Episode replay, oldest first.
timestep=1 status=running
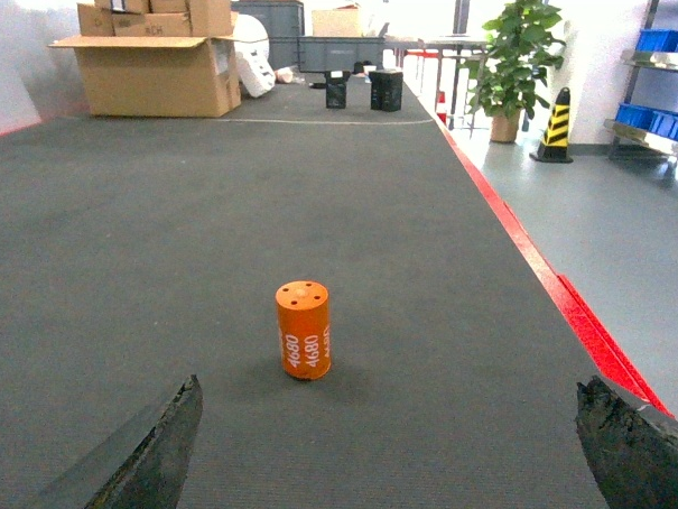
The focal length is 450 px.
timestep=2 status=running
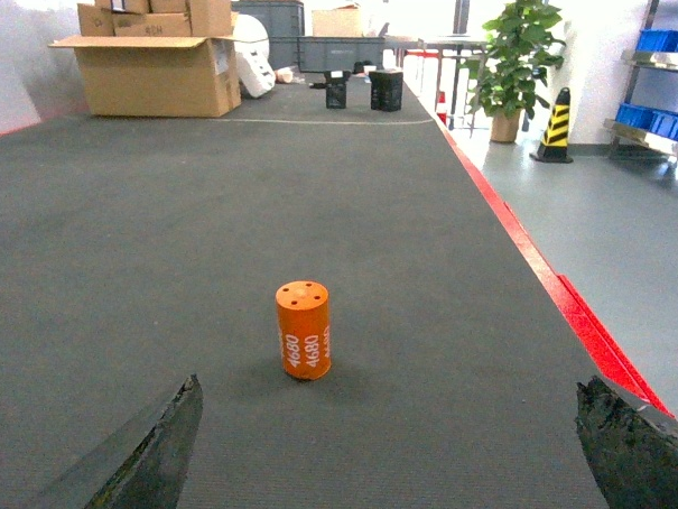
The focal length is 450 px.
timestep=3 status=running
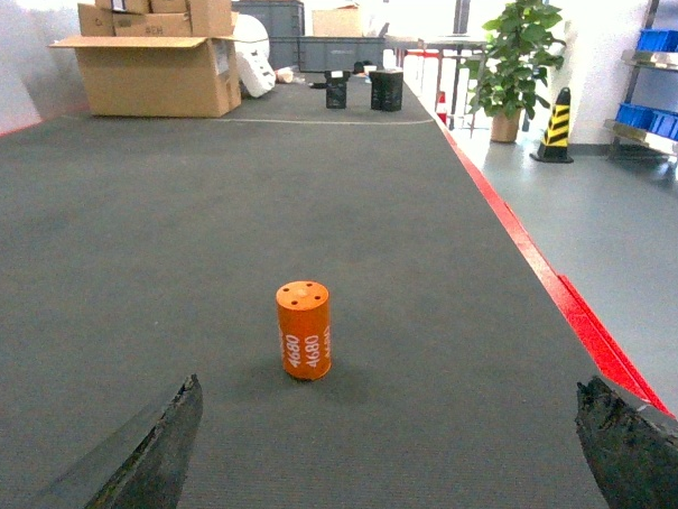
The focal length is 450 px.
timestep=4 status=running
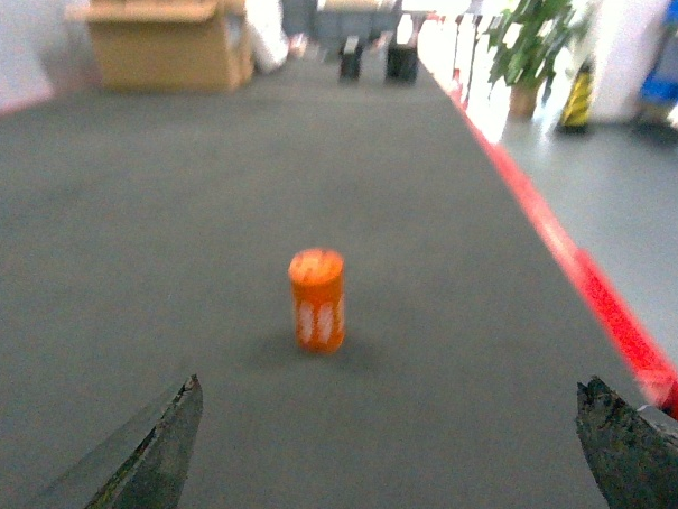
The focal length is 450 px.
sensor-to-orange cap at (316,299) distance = 36.2 cm
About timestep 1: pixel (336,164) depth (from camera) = 102.4 cm
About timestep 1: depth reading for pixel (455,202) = 80.3 cm
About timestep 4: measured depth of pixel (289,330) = 42.2 cm
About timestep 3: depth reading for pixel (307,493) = 29.8 cm
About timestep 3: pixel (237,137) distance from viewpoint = 125.6 cm
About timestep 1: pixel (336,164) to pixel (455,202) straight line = 32.7 cm
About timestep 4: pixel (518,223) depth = 62.5 cm
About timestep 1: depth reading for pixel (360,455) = 32.3 cm
